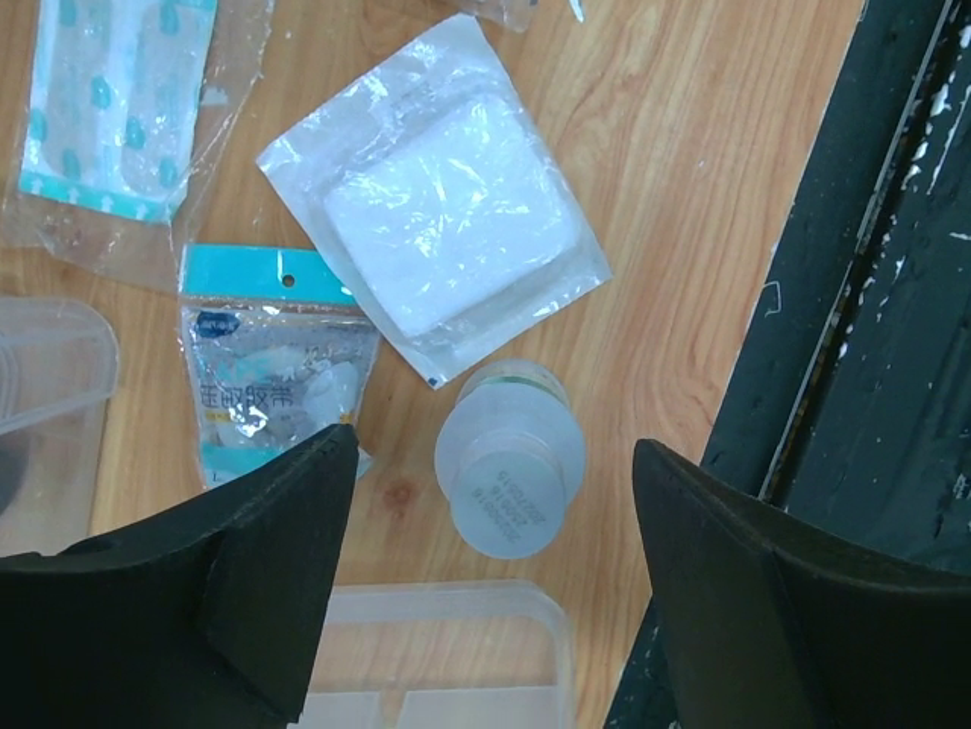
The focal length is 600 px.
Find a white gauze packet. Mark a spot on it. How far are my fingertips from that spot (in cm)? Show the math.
Where the fingertips would meet: pixel (491, 444), depth ≈ 14.9 cm
White gauze packet: pixel (422, 183), depth ≈ 21.5 cm
Ahead = object depth - fingertip depth = 21.5 - 14.9 = 6.6 cm
Right of the fingertips ≈ -2.5 cm
Down from the fingertips ≈ -8.6 cm
Distance = √(ahead² + right² + down²) = √(6.6² + (-2.5)² + (-8.6)²) = 11.1 cm
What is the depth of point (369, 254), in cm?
21.8
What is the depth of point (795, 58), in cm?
21.7
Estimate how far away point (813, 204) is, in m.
0.24
